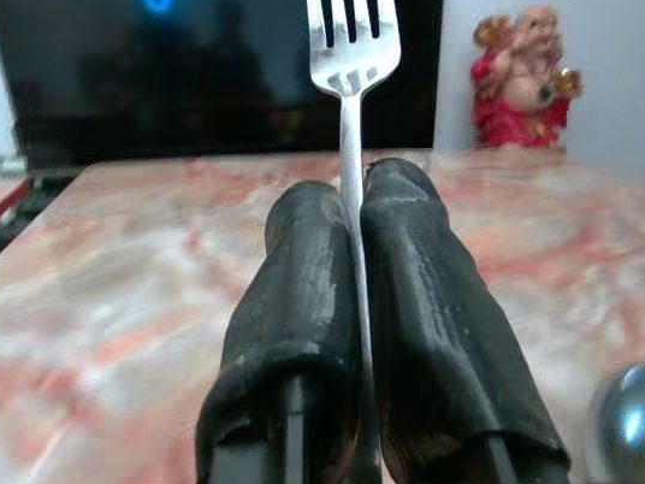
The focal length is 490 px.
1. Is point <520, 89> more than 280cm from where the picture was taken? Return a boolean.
False
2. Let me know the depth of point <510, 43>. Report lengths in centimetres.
122.7cm
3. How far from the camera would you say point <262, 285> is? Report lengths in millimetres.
71mm
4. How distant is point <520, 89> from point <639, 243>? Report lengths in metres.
0.872m
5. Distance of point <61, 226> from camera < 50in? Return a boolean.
True
